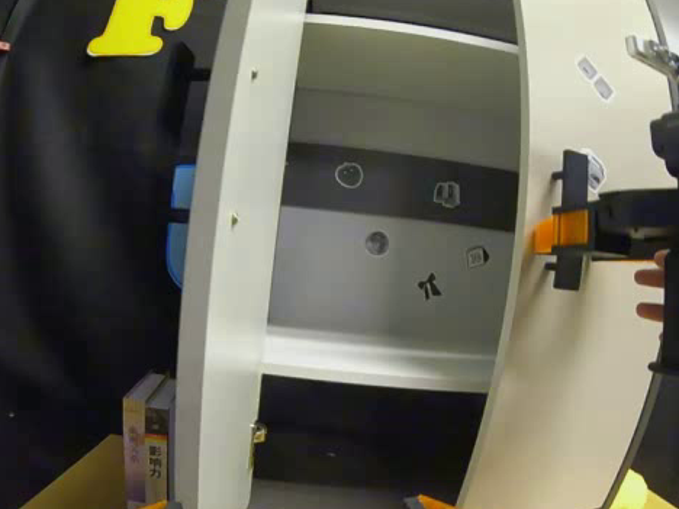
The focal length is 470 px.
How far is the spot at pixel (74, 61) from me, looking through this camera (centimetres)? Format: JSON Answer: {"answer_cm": 84.5}
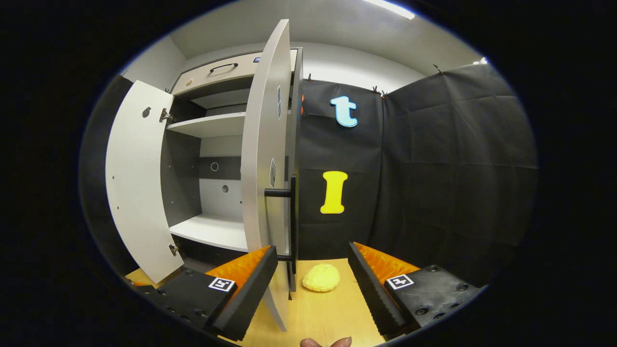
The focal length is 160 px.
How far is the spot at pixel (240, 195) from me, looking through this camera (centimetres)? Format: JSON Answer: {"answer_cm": 72.1}
